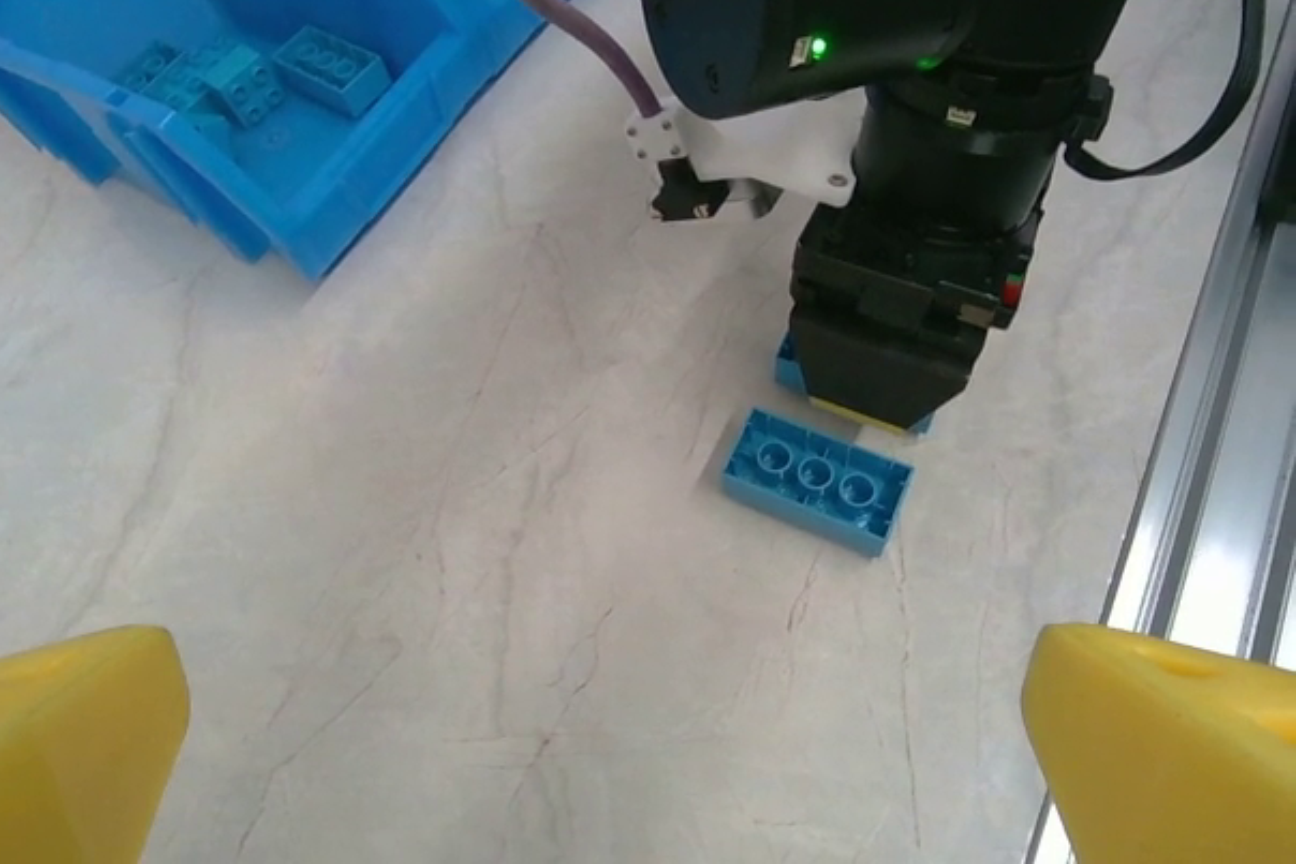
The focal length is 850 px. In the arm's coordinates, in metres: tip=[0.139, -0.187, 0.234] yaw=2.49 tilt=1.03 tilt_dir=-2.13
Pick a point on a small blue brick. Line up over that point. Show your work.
Small blue brick: at (827, 487)
Going straight down, the gripper lands at: (705, 813)
Gap right in the picture ≈ 0.053 m
Gap up in the picture ≈ 0.103 m
Picture right, in the arm's axes = (cos(yaw), sin(yaw)) = (cos(2.49), sin(2.49)) = (-0.795, 0.606)
Picture up, in the arm's axes = (-sin(yaw), cos(yaw)) = (-0.606, -0.795)
Move = gap right * picture right + gap up * picture up = 0.053 * (-0.795, 0.606) + 0.103 * (-0.606, -0.795) = (-0.105, -0.050) m
New position = tip + move = (0.139, -0.187) + (-0.105, -0.050) = (0.034, -0.237) m
Length of the move = sqrt((-0.105)^2 + (-0.050)^2) = 0.116 m
Lined up to begin with (within 0.02 m)? 0.116 >= 0.02, so no
